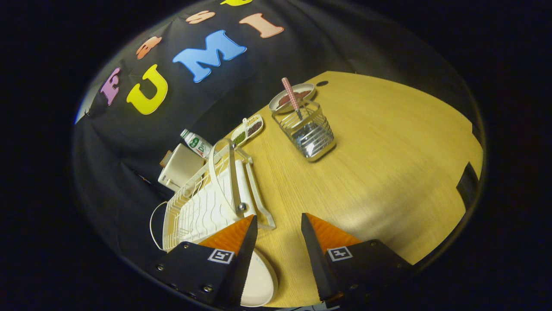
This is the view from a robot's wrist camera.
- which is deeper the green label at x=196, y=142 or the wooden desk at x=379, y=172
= green label
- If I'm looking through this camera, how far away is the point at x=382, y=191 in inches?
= 6.2
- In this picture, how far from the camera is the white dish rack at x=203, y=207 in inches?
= 14.1
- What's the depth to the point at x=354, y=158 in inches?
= 8.8
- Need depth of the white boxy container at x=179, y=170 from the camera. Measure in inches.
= 16.1
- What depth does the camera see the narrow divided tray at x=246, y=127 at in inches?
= 21.5
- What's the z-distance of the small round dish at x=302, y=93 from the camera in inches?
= 19.1
